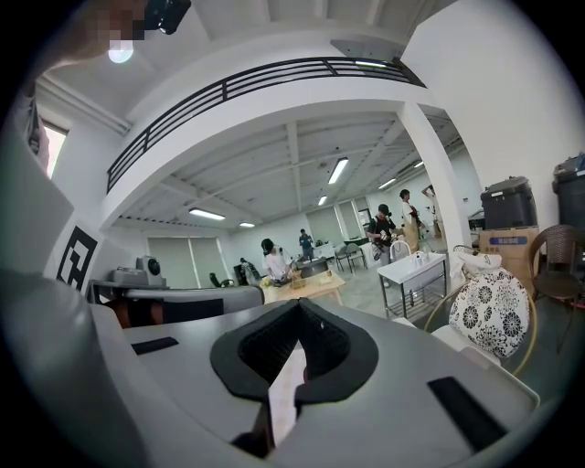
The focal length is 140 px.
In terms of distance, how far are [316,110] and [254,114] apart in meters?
0.615

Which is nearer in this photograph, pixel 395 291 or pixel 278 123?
pixel 278 123

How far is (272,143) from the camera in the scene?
177.1 centimetres

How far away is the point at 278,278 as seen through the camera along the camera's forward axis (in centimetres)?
219.7

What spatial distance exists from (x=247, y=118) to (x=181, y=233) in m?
3.950

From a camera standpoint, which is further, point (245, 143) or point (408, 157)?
point (408, 157)

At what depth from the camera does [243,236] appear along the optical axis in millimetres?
4803

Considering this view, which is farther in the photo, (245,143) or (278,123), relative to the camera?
(245,143)

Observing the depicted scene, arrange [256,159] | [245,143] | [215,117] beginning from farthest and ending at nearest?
[256,159] → [245,143] → [215,117]

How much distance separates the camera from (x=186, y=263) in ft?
11.204

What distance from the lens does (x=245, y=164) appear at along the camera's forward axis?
2.040 m

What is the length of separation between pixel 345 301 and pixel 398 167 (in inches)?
177.44

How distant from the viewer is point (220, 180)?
2237 mm

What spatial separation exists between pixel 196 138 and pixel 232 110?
0.468 meters

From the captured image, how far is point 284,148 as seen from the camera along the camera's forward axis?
195.2 cm

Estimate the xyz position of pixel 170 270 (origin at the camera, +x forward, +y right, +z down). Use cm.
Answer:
(280.9, -334.3, 98.6)

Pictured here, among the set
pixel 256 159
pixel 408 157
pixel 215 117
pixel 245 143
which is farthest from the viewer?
pixel 408 157

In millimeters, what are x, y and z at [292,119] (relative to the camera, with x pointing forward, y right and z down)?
(1165, -54, -1151)

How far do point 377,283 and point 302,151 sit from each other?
304.5cm

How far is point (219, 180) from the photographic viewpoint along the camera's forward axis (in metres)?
2.229

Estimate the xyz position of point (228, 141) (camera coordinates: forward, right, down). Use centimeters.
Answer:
(118.2, -70.4, -94.4)

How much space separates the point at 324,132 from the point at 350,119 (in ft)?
1.420

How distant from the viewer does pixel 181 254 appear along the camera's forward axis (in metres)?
3.323
